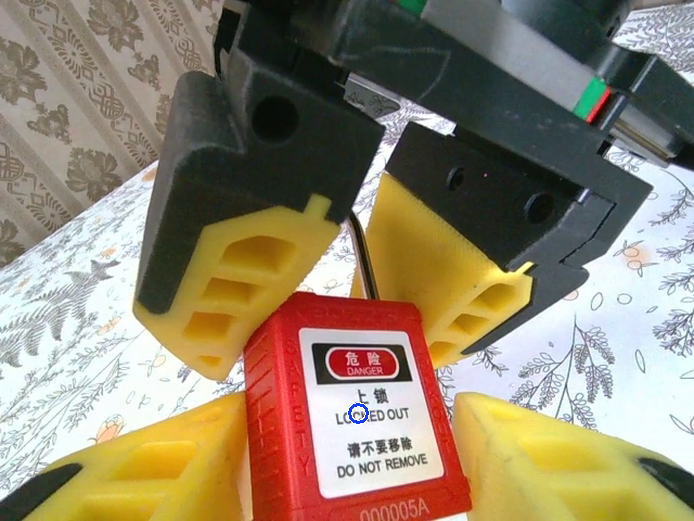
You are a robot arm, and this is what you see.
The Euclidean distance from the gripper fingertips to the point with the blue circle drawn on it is 1.3 cm.
